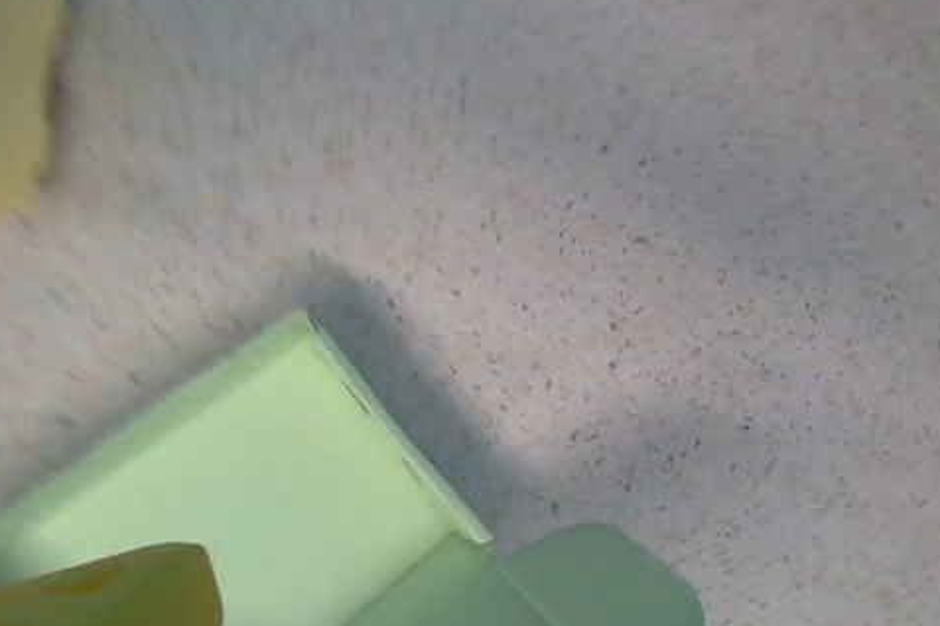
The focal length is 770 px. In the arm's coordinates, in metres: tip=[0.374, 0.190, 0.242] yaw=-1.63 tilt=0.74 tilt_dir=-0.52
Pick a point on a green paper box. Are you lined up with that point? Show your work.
Green paper box: pixel (278, 475)
Where the gripper would land if it went straight down: (369, 485)
Error right in the image ~ -0.034 m
Error up in the image ~ 0.005 m
Image right, in the arm's axes = (cos(yaw), sin(yaw)) = (cos(-1.63), sin(-1.63)) = (-0.059, -0.998)
Image up, in the arm's axes = (-sin(yaw), cos(yaw)) = (0.998, -0.059)
Move = error right * image right + error up * image up = -0.034 * (-0.059, -0.998) + 0.005 * (0.998, -0.059) = (0.007, 0.034) m
Goal = tip + move = (0.374, 0.190) + (0.007, 0.034) = (0.381, 0.224) m
Distance to move = sqrt(0.007**2 + 0.034**2) = 0.035 m
Lined up (within 0.02 m)? 0.035 >= 0.02, so no
